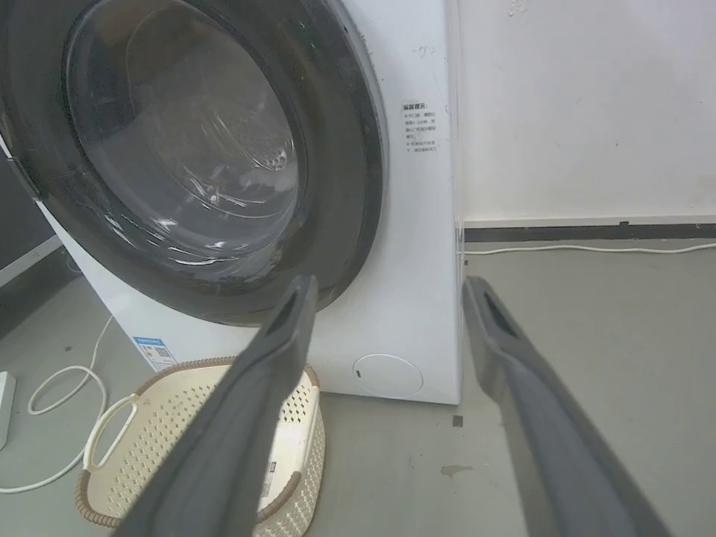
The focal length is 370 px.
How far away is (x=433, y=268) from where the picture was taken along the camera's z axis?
17.31 inches

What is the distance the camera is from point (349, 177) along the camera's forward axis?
1.129ft

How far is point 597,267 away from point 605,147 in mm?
276

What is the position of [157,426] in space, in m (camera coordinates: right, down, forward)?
(-0.321, 0.253, 0.597)

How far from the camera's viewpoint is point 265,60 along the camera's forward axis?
0.324 metres

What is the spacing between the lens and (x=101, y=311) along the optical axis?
3.565ft

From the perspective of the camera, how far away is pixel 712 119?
2.285 feet

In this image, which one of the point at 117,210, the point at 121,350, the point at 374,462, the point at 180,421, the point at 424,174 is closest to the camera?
the point at 424,174

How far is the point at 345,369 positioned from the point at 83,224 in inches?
16.97

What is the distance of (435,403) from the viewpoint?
25.03 inches

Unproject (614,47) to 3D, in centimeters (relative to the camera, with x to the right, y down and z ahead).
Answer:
(51.0, -44.1, 67.7)

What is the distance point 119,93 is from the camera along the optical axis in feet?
1.473

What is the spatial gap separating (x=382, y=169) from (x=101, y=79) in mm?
364

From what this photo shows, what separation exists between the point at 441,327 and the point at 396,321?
63mm

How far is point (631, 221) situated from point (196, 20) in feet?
3.189

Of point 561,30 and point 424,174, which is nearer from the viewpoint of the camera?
point 424,174

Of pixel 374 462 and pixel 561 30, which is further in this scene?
pixel 561 30

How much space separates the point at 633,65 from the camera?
0.685 meters

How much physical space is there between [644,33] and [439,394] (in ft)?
2.581

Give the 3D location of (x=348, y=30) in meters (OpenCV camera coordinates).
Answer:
(-0.008, -0.192, 0.290)

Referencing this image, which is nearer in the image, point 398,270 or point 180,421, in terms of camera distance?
point 398,270

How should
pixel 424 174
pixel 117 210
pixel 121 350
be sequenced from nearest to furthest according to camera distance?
pixel 424 174
pixel 117 210
pixel 121 350

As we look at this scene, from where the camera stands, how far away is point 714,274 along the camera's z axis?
2.410 feet
